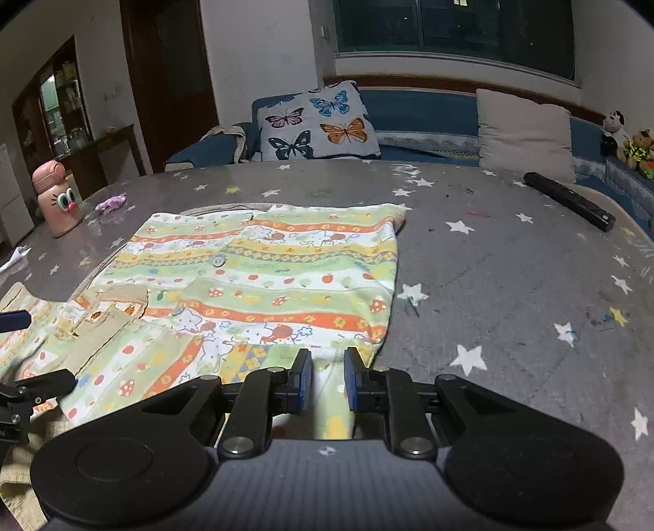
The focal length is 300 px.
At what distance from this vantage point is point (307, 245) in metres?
0.28

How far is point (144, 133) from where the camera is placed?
6.764 feet

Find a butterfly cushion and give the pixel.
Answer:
(322, 122)

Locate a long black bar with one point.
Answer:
[568, 200]

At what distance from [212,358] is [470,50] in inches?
105.25

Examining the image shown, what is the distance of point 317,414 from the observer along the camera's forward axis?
142mm

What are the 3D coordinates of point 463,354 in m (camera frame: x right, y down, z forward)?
(0.085, 0.044, 0.172)

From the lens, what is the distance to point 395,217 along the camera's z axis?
0.914 ft

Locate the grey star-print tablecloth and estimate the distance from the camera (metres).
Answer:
(510,286), 0.215 metres

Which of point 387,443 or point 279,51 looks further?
point 279,51

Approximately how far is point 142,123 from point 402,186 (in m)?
2.65

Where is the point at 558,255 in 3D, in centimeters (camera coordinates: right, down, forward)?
(23.2, -2.7, 23.8)

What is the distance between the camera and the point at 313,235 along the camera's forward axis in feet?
0.96

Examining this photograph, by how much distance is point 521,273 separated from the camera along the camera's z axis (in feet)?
0.74

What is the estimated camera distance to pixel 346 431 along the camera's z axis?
135 millimetres

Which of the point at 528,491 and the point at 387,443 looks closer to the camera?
the point at 528,491

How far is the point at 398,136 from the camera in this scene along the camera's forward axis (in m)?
1.53

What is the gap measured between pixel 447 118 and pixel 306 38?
1.00m

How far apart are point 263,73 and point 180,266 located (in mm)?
1931

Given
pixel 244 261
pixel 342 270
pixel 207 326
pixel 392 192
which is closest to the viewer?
pixel 207 326
